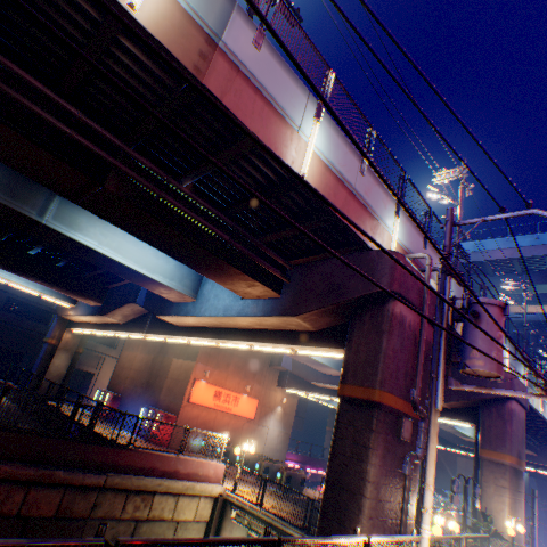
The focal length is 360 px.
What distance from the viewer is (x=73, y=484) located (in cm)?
1235

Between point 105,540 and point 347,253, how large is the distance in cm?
1062

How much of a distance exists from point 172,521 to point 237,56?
17029 mm

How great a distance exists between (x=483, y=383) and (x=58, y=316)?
109 feet

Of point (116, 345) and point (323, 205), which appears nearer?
point (323, 205)

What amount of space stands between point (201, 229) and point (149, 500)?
11.2 meters

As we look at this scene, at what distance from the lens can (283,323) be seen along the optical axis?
13882 millimetres

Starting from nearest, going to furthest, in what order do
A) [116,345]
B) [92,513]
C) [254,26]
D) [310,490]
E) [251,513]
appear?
[254,26]
[92,513]
[251,513]
[310,490]
[116,345]

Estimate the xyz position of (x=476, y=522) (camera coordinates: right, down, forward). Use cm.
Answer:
(954, 1173, 1778)

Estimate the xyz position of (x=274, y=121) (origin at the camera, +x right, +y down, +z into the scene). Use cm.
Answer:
(0, -369, 884)

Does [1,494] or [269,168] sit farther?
[1,494]

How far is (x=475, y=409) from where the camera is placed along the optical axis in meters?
21.7

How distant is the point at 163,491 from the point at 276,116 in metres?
14.8

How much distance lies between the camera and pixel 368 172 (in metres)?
12.1

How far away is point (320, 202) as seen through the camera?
1014 cm

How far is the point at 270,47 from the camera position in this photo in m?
8.92

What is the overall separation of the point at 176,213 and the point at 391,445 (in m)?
8.96

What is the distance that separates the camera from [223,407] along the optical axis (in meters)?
27.3

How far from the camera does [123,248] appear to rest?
14.9 metres

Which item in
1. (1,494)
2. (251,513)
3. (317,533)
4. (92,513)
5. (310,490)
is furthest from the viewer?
(310,490)

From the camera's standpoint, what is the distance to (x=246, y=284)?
13.4m

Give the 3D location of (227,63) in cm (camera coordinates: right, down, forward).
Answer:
(-101, -457, 785)
